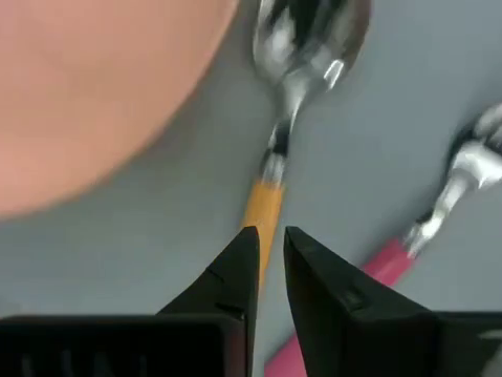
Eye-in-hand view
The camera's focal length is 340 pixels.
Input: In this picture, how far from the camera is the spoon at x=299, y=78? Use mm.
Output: 144 mm
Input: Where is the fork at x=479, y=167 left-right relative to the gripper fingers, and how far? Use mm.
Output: right 88 mm
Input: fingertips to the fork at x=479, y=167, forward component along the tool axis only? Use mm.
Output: 41 mm
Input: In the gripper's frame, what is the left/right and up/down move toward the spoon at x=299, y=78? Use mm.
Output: right 12 mm, up 48 mm
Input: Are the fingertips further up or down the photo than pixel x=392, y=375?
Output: up
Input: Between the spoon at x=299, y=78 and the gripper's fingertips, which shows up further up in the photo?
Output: the spoon at x=299, y=78
